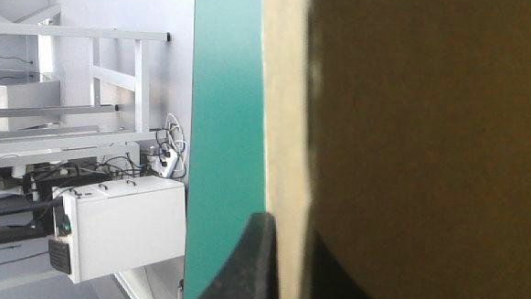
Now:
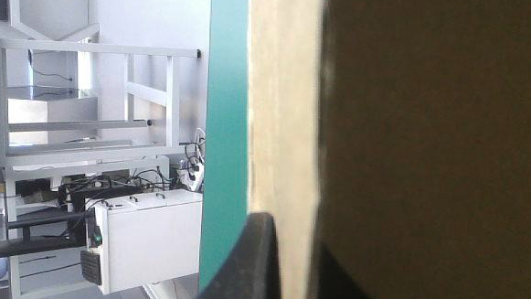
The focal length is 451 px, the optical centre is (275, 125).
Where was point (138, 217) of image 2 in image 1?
[109, 205]
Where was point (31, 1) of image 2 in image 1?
out of view
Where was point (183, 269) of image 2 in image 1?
[155, 255]
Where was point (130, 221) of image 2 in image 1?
[100, 209]
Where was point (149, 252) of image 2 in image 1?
[120, 240]
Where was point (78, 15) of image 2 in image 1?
out of view
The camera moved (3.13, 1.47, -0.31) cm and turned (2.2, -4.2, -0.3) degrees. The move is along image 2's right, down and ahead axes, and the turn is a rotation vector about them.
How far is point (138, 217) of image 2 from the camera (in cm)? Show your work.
In image 1: (109, 205)
Lens distortion: small
Corrected for the turn = (109, 205) rotated by (-2.2, 4.2, 0.3) degrees = (144, 220)
Shift in x = 144 − 138 = 6 px, too small to triangulate
Depth by eye ≈ 252.4 cm
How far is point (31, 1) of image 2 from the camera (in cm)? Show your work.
In image 1: out of view, so can't triangulate
Depth by eye ≈ 406.7 cm
